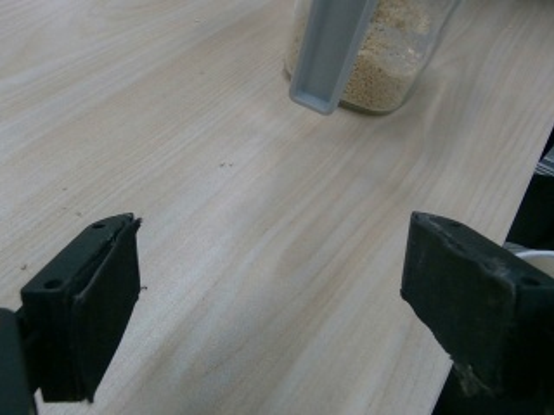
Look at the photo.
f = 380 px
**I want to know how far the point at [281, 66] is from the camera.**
22.0 cm

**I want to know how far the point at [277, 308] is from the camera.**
13.7 cm

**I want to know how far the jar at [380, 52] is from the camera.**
18.0 cm

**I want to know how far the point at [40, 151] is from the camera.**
15.8 cm

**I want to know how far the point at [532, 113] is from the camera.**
22.9 cm

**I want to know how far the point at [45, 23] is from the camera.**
21.1 cm

